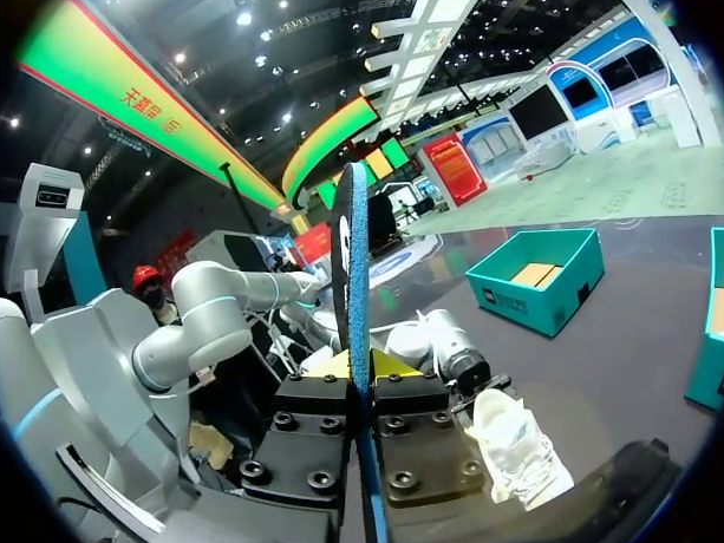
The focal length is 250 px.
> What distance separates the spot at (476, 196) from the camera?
~713.5 centimeters
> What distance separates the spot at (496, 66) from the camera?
~589.0 centimeters
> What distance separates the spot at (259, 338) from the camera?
~212.1 centimeters
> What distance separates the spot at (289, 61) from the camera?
~442.5 centimeters
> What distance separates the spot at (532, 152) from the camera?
~511.0 centimeters
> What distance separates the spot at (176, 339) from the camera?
~36.4 centimeters
